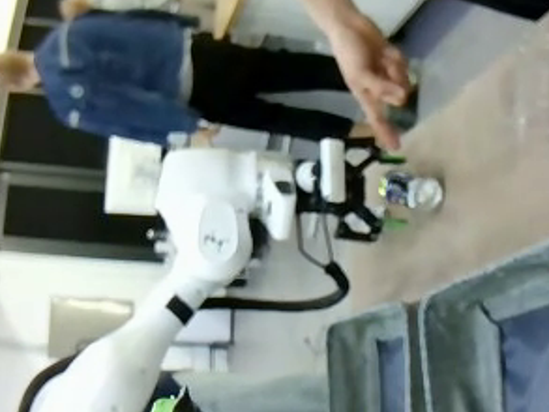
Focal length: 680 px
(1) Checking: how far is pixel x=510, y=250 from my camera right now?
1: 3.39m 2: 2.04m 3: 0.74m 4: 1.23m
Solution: 3
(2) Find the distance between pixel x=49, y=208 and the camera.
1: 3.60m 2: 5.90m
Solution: 2
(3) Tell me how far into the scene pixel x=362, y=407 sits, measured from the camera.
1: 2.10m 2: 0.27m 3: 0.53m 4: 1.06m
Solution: 4
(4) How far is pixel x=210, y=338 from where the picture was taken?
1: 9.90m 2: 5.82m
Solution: 2
